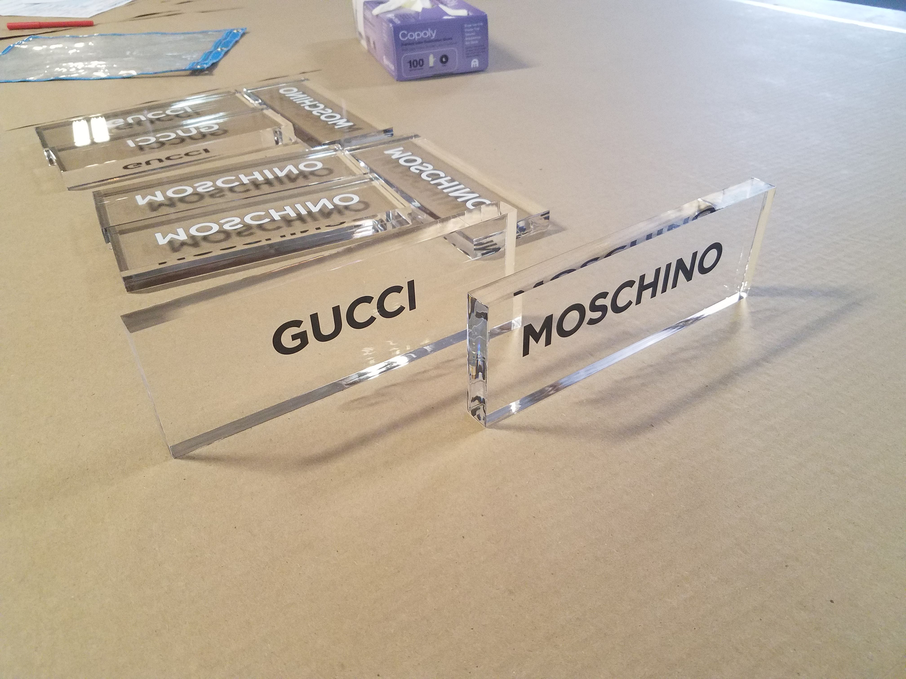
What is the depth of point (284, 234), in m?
0.510
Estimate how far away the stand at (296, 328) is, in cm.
35.8
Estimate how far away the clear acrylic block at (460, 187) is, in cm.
57.9
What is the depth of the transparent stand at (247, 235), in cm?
51.7
